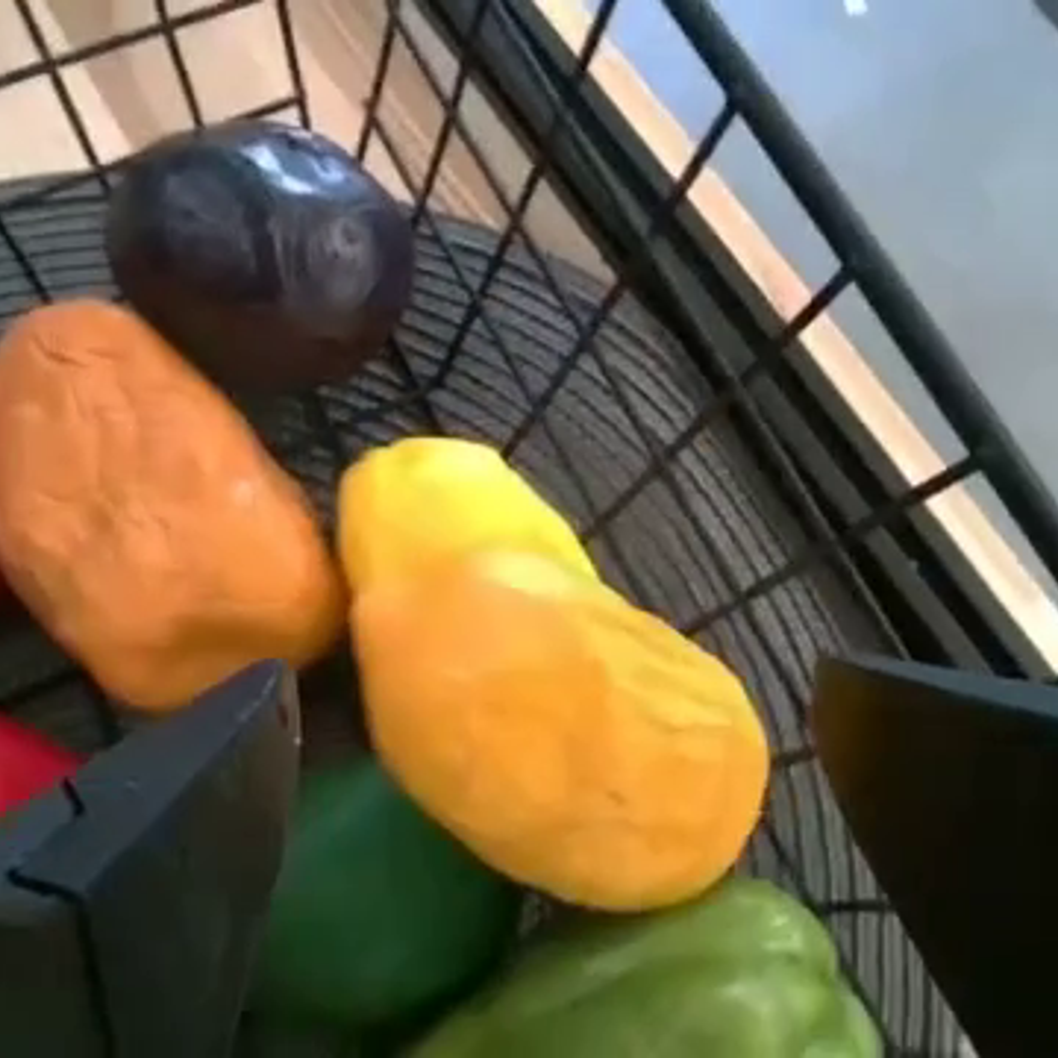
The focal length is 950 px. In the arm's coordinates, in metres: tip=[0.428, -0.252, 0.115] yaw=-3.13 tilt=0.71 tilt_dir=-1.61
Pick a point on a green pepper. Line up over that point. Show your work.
Green pepper: at (703, 980)
Where the gripper would land: (532, 736)
Offset right in the image ≈ 0.028 m
Offset up in the image ≈ -0.035 m
Image right, in the arm's axes = (cos(yaw), sin(yaw)) = (cos(-3.13), sin(-3.13)) = (-1.000, -0.012)
Image up, in the arm's axes = (-sin(yaw), cos(yaw)) = (0.012, -1.000)
Move = offset right × image right + offset up × image up = 0.028 × (-1.000, -0.012) + (-0.035) × (0.012, -1.000) = (-0.028, 0.035) m
Target = tip + move = (0.428, -0.252) + (-0.028, 0.035) = (0.400, -0.217) m
Distance to move = √((-0.028)² + 0.035²) = 0.045 m
Lined up before the move (within 0.02 m)? 0.045 ≥ 0.02, so no
